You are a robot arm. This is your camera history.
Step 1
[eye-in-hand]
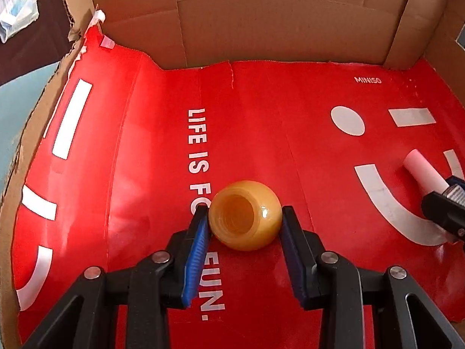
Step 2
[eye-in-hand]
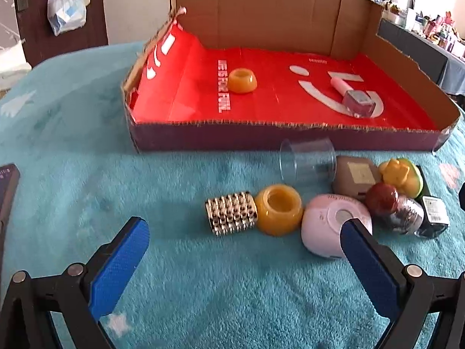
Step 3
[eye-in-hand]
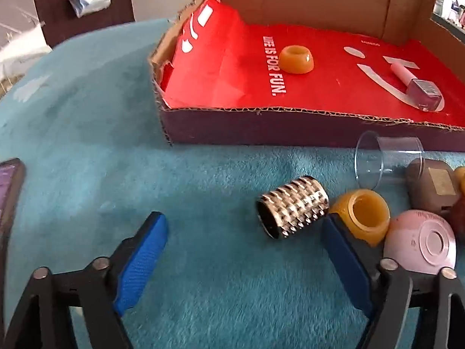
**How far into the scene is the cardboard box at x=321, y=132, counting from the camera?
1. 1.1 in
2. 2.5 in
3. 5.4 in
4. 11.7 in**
3

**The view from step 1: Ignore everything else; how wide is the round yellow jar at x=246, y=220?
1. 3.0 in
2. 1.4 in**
2

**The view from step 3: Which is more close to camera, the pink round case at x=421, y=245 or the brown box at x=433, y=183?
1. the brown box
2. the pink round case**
2

